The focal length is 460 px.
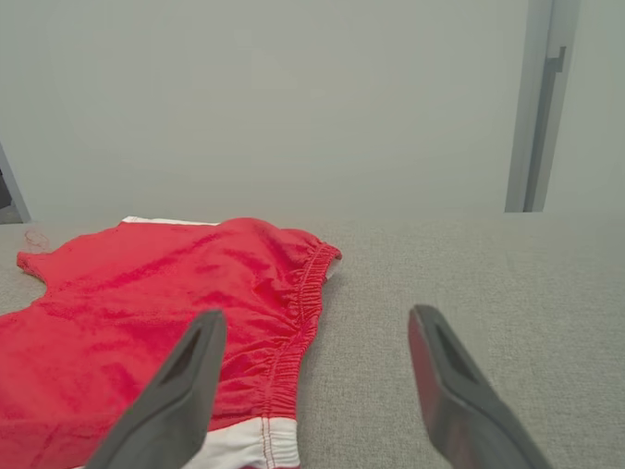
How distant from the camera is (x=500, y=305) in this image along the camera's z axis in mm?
324

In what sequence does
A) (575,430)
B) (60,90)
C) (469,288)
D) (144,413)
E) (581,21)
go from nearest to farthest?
(144,413) < (575,430) < (469,288) < (581,21) < (60,90)

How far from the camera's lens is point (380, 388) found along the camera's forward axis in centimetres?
25.8

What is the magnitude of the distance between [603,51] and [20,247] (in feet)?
2.720

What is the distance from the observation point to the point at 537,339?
29.0 centimetres

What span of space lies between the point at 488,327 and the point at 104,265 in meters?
0.327

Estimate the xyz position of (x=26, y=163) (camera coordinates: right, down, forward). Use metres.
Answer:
(-0.579, -0.143, 0.930)

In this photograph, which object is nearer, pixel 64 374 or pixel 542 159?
pixel 64 374

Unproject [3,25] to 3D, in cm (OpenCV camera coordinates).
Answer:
(-54.0, -36.4, 81.6)

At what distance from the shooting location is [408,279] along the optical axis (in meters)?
0.364

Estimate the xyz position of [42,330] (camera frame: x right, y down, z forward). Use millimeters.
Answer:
(-196, 70, 323)

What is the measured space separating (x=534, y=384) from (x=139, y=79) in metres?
0.791

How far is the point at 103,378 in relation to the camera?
270mm

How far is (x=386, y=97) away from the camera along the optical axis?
0.764m

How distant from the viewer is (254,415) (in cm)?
20.8

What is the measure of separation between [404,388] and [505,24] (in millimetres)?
639

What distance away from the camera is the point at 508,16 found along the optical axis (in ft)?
2.285

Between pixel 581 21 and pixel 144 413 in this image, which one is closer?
pixel 144 413

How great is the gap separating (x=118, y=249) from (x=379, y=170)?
49.4cm

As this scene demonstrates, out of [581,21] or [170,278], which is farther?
[581,21]

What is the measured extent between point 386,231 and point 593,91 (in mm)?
484

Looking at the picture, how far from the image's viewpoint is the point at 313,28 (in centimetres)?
74.1

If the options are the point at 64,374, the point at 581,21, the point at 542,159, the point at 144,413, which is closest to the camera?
the point at 144,413
